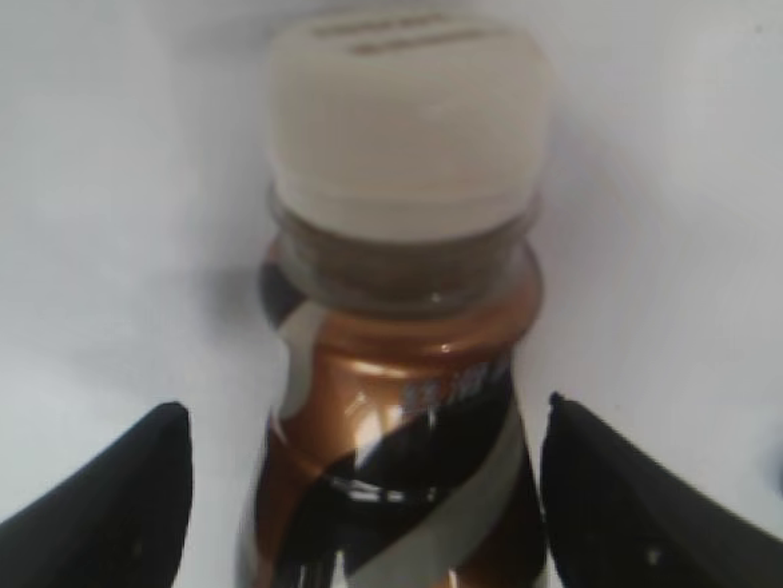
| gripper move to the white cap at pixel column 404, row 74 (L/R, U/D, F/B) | Right by 0.005 meters, up by 0.066 meters, forward by 0.001 meters |
